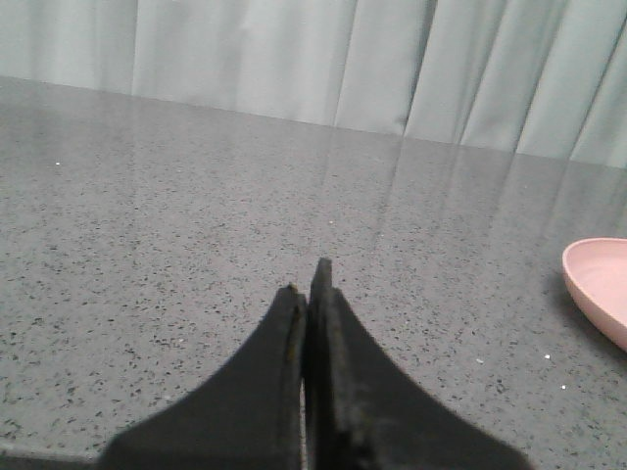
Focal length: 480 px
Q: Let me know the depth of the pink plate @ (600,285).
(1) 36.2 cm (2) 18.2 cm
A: 1
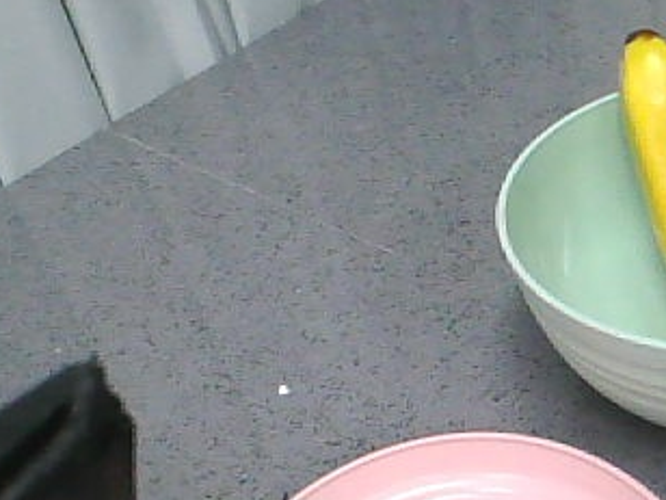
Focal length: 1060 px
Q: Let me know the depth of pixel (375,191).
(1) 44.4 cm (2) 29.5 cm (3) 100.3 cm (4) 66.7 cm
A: 4
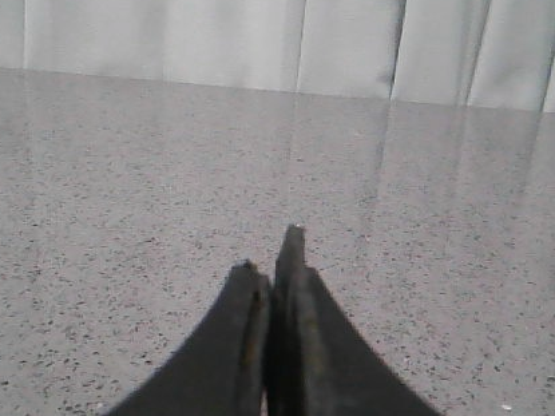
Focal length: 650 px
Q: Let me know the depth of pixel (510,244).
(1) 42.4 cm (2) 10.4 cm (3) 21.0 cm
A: 1
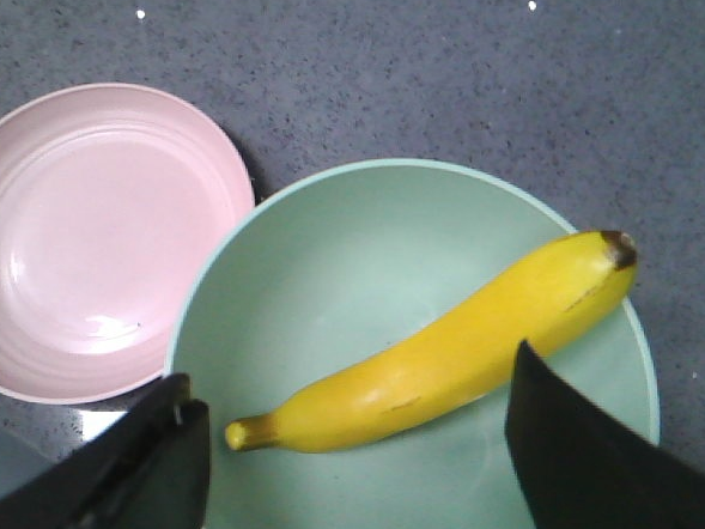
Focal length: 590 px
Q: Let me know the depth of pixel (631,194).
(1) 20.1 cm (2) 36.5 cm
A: 2
